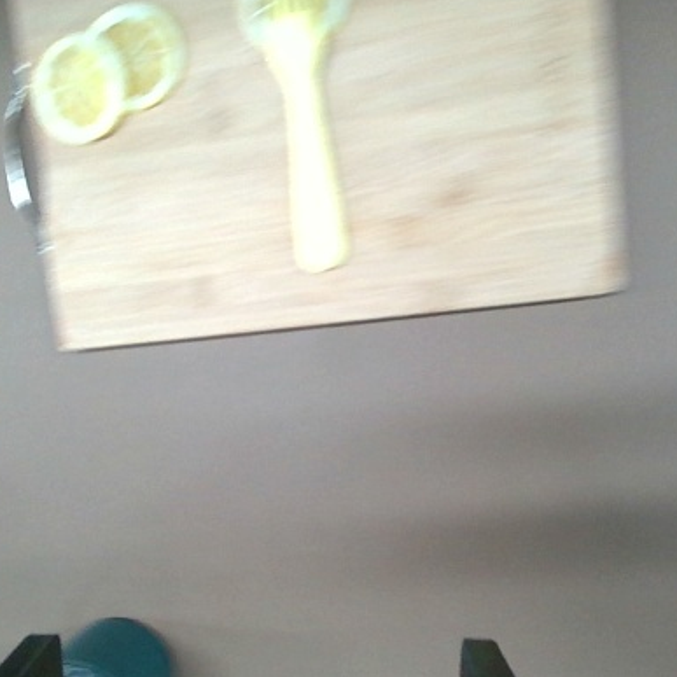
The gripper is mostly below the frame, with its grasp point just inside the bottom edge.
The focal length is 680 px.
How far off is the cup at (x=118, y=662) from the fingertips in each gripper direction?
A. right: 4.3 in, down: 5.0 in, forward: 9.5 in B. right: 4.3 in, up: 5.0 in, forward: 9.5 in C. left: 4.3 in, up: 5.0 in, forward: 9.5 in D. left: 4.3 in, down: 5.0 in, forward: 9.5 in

D. left: 4.3 in, down: 5.0 in, forward: 9.5 in

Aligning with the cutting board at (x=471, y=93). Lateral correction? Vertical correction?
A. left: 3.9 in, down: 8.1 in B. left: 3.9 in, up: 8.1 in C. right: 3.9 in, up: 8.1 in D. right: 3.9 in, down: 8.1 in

C. right: 3.9 in, up: 8.1 in

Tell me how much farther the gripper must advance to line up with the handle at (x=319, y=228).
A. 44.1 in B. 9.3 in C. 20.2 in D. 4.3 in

B. 9.3 in

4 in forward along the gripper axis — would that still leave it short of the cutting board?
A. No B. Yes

B. Yes

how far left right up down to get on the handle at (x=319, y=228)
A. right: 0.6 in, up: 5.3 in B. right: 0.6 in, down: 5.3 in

A. right: 0.6 in, up: 5.3 in

